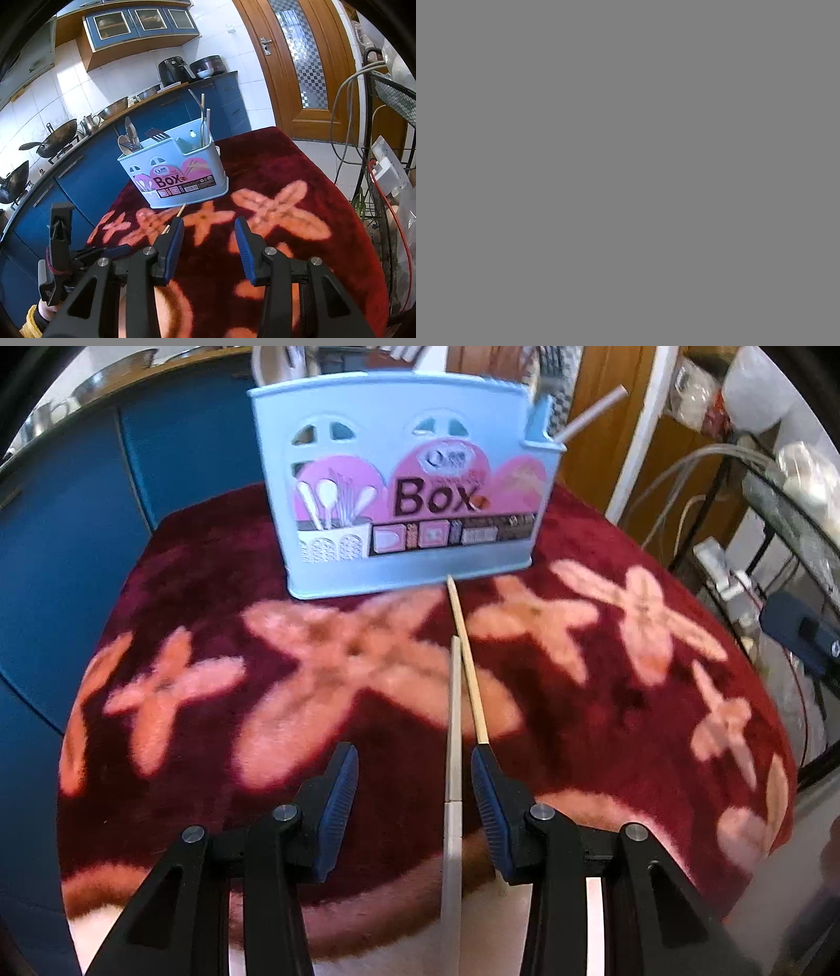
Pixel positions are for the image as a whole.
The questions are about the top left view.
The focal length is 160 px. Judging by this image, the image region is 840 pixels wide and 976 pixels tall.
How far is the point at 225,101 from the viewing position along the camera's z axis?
125.6 centimetres

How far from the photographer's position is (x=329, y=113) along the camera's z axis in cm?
101.7

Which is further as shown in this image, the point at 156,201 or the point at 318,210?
the point at 156,201

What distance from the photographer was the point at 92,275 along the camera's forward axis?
0.050 meters

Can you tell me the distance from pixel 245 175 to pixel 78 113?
1237 millimetres

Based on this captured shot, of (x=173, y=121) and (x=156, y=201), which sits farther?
(x=173, y=121)

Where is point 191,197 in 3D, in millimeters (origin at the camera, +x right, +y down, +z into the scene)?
(-33, 33, 317)

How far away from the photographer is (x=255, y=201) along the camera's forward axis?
0.863 feet

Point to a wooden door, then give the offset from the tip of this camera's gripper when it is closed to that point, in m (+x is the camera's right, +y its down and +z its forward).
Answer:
(307, 65), offset (0.821, -0.996, 0.743)

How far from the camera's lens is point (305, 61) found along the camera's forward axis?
85.5 cm

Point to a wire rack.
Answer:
(380,230)

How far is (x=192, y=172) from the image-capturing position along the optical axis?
0.283m

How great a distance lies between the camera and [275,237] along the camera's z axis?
187mm

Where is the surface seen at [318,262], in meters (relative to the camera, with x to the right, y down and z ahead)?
(0.061, 0.045, 0.063)

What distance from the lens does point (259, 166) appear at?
1.119ft

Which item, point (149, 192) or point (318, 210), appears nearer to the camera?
point (318, 210)

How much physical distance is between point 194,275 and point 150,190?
19.9 cm

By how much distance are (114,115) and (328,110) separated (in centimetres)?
163.9

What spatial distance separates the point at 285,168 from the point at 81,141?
798mm
